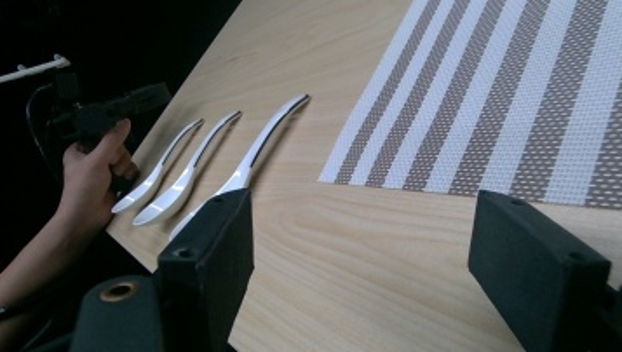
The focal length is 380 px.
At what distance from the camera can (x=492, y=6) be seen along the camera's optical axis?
7.22 inches

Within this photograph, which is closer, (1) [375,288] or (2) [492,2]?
(1) [375,288]

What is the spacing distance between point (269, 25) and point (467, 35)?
32.2cm

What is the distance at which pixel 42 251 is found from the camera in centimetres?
41.9

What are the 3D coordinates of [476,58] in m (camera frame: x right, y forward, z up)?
(0.075, 0.170, 0.053)

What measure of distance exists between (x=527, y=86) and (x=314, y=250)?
0.362 ft

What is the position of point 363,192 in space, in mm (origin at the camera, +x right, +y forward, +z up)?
(24, 173, -8)

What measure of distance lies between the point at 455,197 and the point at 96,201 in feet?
1.423

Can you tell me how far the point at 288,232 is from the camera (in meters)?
0.195

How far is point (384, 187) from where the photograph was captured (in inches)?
6.49

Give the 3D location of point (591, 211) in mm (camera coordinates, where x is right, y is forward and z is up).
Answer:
(78, 102, -10)

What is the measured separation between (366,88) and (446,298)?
5.48 inches

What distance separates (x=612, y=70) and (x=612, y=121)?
0.070 feet

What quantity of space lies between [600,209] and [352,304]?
0.085m

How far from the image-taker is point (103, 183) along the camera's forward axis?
1.476ft

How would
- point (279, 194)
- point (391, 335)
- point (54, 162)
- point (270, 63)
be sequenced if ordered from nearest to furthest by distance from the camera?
point (391, 335) → point (279, 194) → point (270, 63) → point (54, 162)

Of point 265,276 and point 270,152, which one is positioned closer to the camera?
point 265,276

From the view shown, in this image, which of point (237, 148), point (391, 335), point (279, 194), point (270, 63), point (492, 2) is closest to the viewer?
point (391, 335)

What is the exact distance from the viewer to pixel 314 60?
30.1 cm

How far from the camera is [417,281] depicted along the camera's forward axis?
127mm

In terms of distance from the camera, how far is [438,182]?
145 millimetres

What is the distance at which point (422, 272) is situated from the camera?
0.128 m

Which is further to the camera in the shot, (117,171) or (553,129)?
(117,171)
